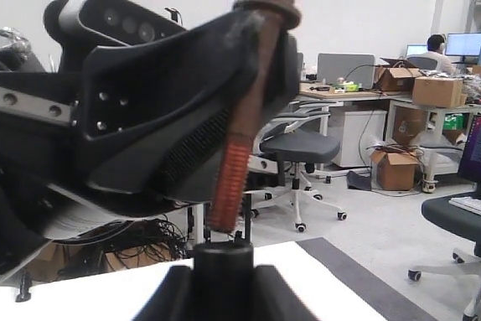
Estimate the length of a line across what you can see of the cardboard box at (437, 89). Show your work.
True size ≈ 20.8 cm
Edges: (436, 106), (438, 78)
Size in pixels = √((438 − 436)² + (106 − 78)²) = 28 px
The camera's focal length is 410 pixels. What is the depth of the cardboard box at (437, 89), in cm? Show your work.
Distance = focal length × true size ÷ size in pixels = 410 × 20.8 ÷ 28 = 304.6 cm
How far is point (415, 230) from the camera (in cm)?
263.3
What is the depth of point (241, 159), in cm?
12.2
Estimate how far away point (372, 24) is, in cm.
480.5
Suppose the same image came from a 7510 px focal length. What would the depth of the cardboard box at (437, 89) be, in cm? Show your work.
Distance = focal length × true size ÷ size in pixels = 7510 × 20.8 ÷ 28 = 5578.9 cm
